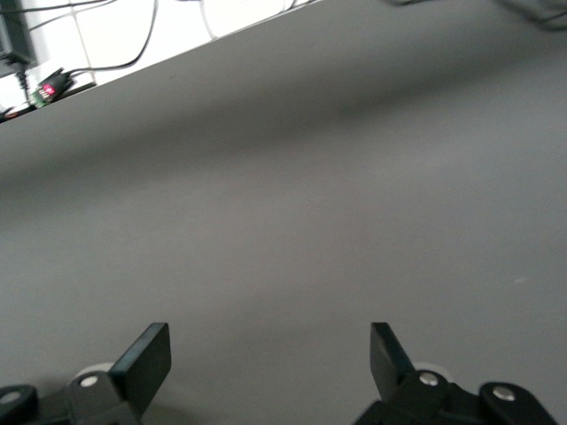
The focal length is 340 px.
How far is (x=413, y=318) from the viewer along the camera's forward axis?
55.3 centimetres

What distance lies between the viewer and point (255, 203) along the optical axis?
0.577 m

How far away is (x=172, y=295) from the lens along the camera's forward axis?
24.15 inches

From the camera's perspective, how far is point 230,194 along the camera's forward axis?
583mm

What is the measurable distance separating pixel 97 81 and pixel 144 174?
240mm

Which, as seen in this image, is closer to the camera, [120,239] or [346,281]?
[346,281]

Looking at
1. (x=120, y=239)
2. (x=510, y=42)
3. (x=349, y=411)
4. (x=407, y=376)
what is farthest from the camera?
(x=120, y=239)

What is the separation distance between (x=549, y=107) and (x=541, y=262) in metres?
0.232

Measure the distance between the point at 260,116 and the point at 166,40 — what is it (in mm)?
261

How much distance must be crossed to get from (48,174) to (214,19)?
1.382ft

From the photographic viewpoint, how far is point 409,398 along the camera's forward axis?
3.78 inches

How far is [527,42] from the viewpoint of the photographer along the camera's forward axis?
497mm

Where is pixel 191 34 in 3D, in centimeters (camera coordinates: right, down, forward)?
(-17.5, -33.4, 63.4)

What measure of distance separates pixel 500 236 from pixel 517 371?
8.53 inches

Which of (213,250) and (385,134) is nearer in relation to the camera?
(385,134)

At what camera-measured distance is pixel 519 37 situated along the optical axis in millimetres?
498

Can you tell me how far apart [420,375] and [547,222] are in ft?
1.764

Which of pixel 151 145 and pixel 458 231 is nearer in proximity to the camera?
pixel 458 231

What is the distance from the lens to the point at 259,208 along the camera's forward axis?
577 mm

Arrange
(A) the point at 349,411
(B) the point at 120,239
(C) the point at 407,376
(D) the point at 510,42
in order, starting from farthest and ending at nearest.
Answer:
1. (B) the point at 120,239
2. (A) the point at 349,411
3. (D) the point at 510,42
4. (C) the point at 407,376

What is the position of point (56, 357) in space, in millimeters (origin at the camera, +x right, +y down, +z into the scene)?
(-447, 280, 661)

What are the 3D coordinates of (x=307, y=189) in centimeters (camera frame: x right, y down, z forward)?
(3.6, -3.9, 56.3)

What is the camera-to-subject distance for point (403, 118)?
532 millimetres
